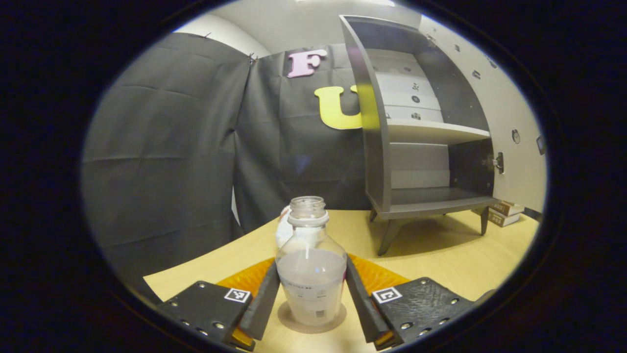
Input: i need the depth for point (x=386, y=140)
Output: 0.292 m
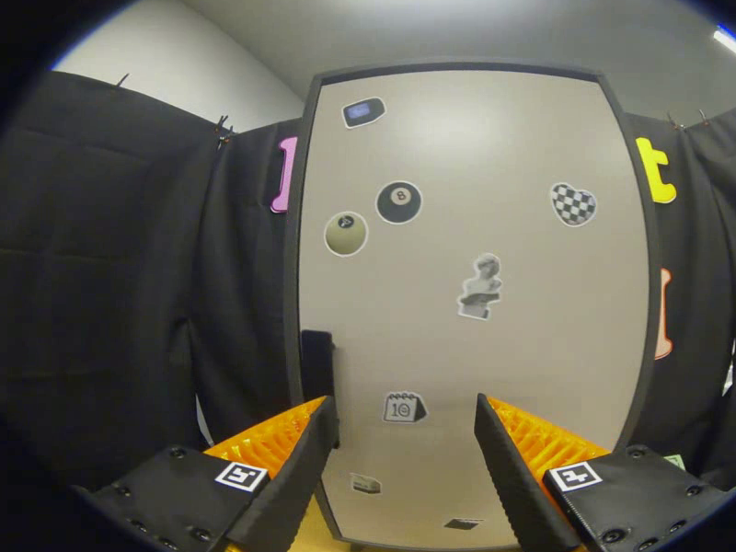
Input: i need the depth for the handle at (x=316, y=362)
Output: 0.251 m
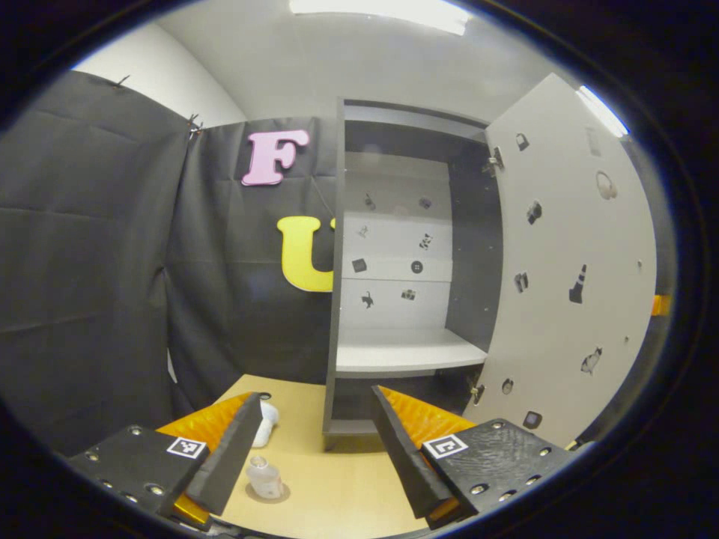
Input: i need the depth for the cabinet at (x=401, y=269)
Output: 0.739 m
